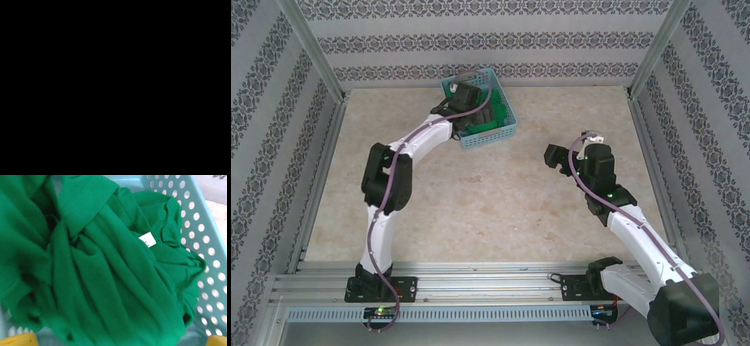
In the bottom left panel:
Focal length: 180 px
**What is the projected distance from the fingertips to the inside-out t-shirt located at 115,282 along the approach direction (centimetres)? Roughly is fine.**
5 centimetres.

